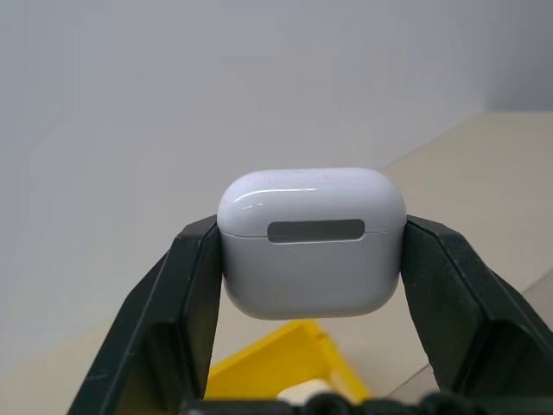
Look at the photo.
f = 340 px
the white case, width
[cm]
Approx. 5 centimeters.
